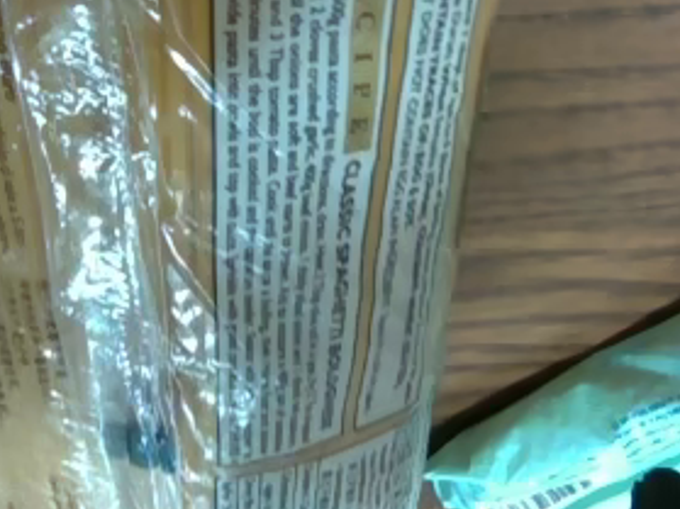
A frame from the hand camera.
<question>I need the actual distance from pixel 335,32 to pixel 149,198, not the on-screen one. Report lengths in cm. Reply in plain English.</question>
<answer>The direct distance between pixel 335,32 and pixel 149,198 works out to 2.6 centimeters.</answer>
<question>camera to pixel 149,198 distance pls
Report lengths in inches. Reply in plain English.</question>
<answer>Along the camera's viewing axis, pixel 149,198 is 3.3 inches out.</answer>
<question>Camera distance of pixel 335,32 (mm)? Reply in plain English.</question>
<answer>The distance from the camera to pixel 335,32 is 78 millimeters.</answer>
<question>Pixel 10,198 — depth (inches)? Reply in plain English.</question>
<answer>In this image, the depth of pixel 10,198 is roughly 3.2 inches.</answer>
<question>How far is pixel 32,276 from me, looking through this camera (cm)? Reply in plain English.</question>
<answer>Pixel 32,276 has a depth from the camera of 8.8 centimeters.</answer>
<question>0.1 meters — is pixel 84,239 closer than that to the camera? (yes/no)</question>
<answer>yes</answer>
